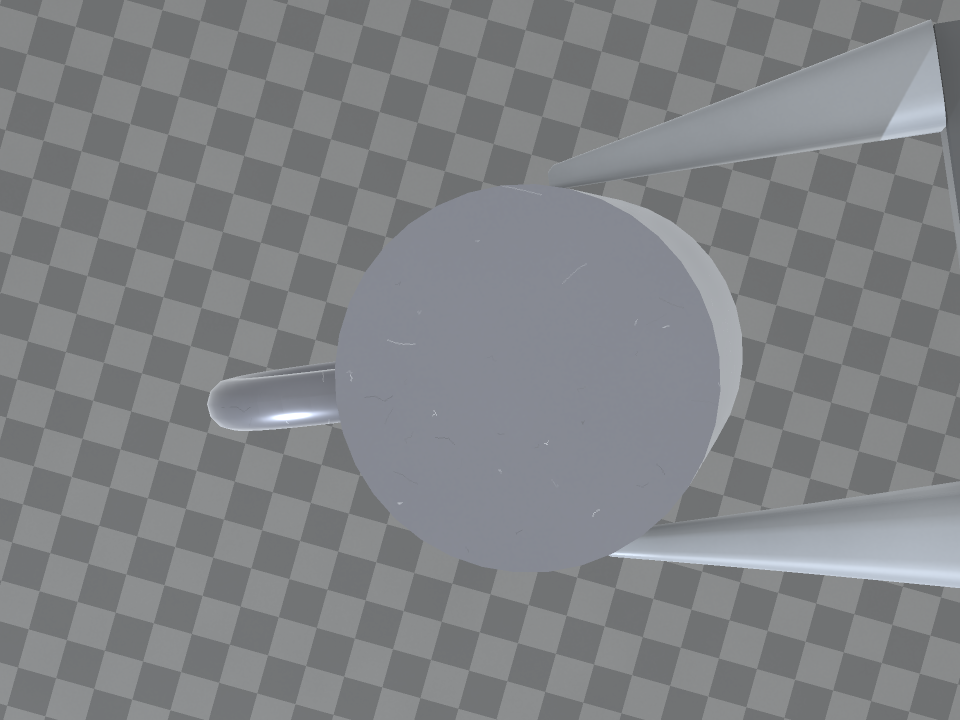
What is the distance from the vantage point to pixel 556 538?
0.386m

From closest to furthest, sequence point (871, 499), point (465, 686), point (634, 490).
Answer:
point (634, 490)
point (871, 499)
point (465, 686)

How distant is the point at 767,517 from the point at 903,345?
229mm

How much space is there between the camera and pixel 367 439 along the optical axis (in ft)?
1.280

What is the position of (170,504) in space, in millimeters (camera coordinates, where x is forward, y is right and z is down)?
(640, -88, 41)

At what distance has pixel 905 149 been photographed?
641 millimetres

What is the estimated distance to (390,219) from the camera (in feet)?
2.103

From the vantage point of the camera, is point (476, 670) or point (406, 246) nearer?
point (406, 246)

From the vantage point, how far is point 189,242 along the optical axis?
641 mm

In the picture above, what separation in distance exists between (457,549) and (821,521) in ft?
0.245

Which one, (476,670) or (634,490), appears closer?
(634,490)

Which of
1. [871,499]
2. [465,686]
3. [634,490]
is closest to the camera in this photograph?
[634,490]

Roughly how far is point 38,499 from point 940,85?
328mm

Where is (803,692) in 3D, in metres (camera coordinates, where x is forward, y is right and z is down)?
(0.640, 0.092, 0.095)

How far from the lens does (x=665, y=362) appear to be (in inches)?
15.02

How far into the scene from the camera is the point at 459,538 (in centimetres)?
38.9

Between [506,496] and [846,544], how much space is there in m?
0.072

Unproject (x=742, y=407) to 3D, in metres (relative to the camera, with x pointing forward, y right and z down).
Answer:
(0.641, 0.075, 0.014)

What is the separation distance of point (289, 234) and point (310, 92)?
4.1 centimetres

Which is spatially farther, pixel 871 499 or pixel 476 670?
pixel 476 670

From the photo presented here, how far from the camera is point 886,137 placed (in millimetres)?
419

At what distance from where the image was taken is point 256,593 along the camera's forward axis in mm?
640

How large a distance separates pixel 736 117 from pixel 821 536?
0.080m
